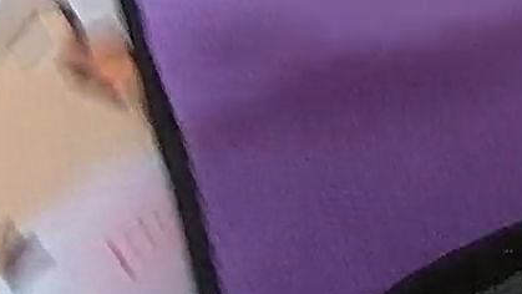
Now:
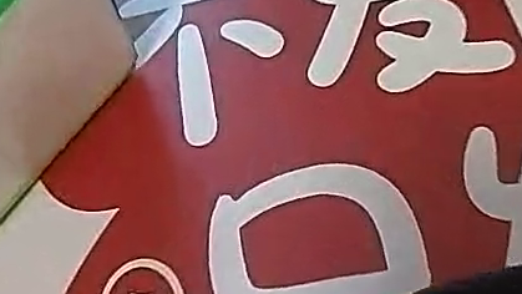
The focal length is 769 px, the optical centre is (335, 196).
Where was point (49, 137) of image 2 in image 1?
out of view
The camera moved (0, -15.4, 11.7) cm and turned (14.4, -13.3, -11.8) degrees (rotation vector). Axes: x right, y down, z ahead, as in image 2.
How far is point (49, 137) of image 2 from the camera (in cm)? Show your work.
Match in image 1: out of view, so can't triangulate
Estimated depth ≈ 22.8 cm
